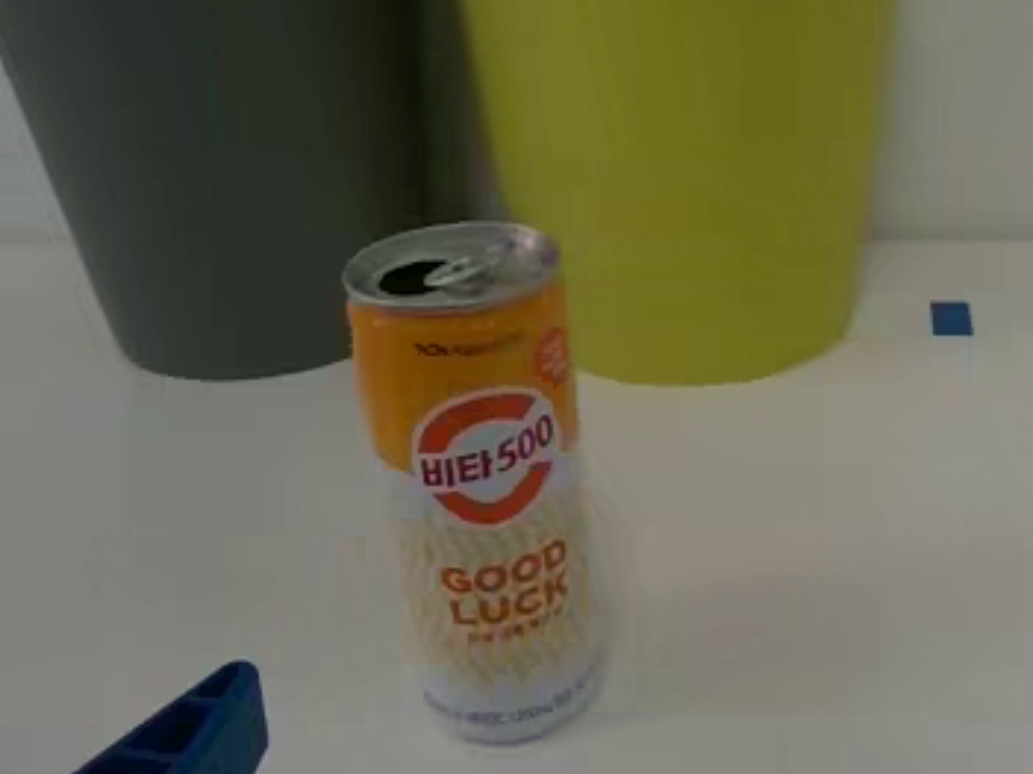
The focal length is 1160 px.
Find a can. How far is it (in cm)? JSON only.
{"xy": [481, 481], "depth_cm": 27.3}
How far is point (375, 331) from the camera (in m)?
0.260
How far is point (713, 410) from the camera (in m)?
0.481
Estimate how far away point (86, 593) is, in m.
0.381
